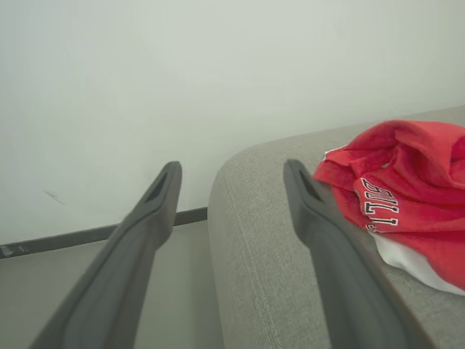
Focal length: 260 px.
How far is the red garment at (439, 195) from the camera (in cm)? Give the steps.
Physical size ≈ 10.9 cm
Endpoints: (430, 263), (449, 124)
Size in the image = √((449 - 430)² + (263 - 124)²) = 140 px
Distance = focal length · physical size / size in the image = 260 · 10.9 / 140 = 20.2 cm
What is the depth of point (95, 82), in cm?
61.5
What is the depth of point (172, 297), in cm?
65.7
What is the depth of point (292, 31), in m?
0.613
